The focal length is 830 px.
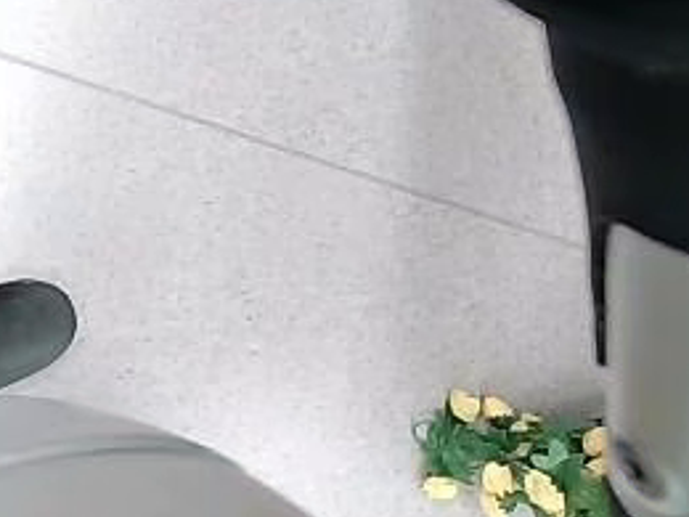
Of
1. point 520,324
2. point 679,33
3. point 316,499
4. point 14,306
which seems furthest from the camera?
point 520,324

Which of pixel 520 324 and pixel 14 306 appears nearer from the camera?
pixel 14 306

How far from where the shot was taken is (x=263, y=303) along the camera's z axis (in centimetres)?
58.9

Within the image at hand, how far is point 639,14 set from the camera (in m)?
0.06

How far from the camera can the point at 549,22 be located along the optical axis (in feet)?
0.21

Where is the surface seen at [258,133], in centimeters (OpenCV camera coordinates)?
(-6.4, -9.2, 60.4)

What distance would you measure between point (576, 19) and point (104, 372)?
52.3 centimetres

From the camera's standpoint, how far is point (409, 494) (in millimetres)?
605

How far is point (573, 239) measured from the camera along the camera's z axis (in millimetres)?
681

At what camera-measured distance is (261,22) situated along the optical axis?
616mm

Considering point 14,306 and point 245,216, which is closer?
point 14,306

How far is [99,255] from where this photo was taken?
0.55 m

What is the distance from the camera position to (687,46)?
0.191 feet

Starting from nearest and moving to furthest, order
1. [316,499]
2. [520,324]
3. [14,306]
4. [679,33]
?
[679,33] < [14,306] < [316,499] < [520,324]

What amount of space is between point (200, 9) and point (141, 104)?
0.09 metres

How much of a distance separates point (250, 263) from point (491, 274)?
0.19 metres

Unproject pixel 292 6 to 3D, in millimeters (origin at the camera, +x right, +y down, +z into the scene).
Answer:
(-40, -193, 626)

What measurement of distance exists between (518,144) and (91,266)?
1.138ft

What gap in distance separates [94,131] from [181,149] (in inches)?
2.49

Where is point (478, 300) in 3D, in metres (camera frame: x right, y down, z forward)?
(0.099, 0.031, 0.646)

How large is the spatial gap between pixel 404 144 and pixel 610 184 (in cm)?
57.6

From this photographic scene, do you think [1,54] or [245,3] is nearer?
[1,54]

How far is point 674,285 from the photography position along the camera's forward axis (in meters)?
0.07
